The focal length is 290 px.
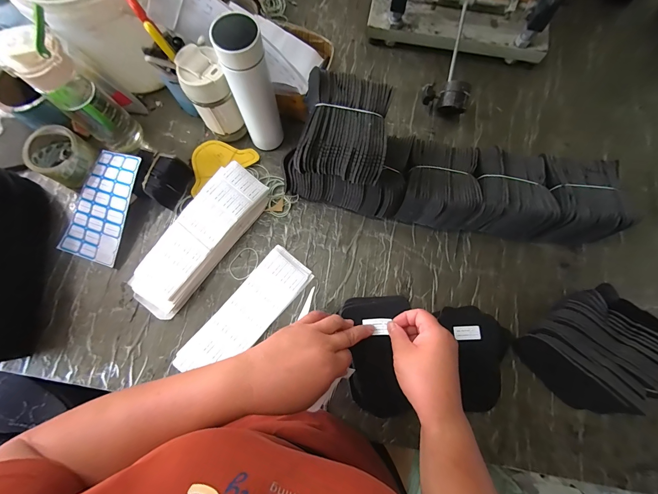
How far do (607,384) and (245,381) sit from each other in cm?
48.2

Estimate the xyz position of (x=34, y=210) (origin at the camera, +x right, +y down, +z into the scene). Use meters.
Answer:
(-0.506, -0.062, 0.495)

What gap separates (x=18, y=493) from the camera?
20.0 cm

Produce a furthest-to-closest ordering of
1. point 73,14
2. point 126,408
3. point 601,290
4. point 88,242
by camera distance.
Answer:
point 88,242 → point 601,290 → point 73,14 → point 126,408

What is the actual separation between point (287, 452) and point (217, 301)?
1.073 feet

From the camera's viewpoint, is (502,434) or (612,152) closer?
(502,434)

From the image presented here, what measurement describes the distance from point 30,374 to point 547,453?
84.7cm

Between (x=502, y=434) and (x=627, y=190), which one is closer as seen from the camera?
(x=502, y=434)

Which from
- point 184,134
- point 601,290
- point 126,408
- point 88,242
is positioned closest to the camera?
point 126,408

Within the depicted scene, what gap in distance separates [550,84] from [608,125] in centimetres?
13.8

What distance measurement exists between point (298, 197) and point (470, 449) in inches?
17.56

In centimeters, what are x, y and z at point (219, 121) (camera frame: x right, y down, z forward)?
(-19.3, -22.0, 50.7)

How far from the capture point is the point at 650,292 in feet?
1.672

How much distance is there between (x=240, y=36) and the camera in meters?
0.364

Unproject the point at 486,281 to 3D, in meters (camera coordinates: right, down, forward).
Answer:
(0.285, 0.063, 0.521)

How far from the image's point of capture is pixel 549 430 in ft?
1.517

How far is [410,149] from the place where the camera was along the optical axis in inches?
19.41

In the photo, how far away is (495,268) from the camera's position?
0.526 meters

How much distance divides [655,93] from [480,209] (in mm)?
496

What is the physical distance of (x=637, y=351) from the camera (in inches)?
16.06

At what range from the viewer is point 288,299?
1.678 feet

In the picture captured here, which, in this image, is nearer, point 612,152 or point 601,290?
point 601,290

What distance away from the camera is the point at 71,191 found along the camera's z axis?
563 millimetres
